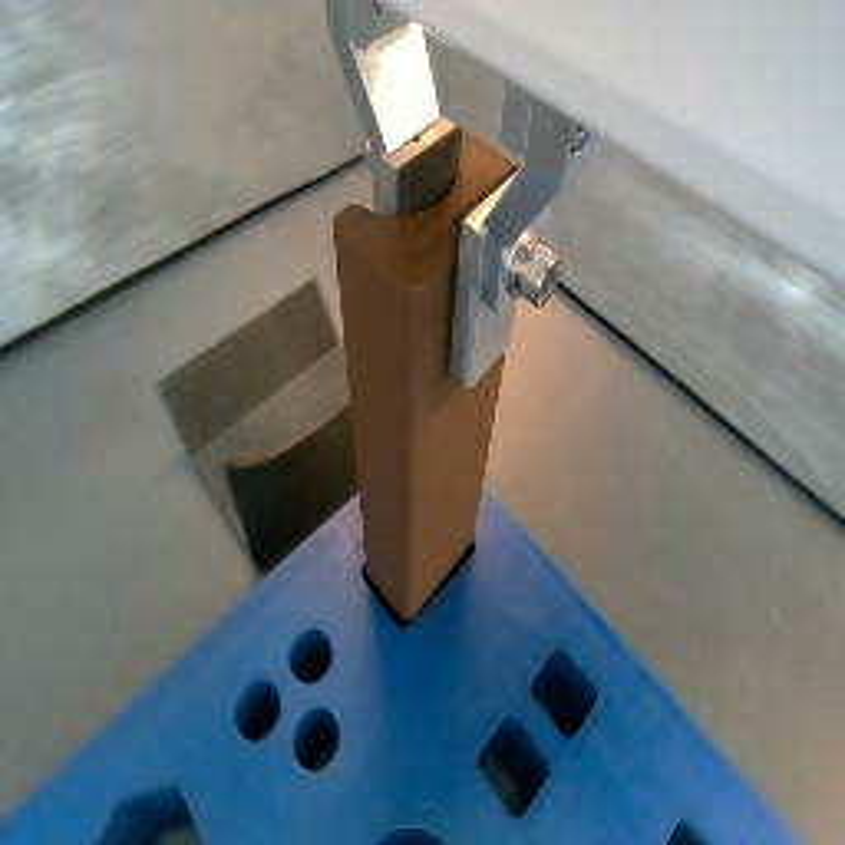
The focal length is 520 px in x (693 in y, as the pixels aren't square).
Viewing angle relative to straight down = 41 deg
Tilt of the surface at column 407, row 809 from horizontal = 1 deg
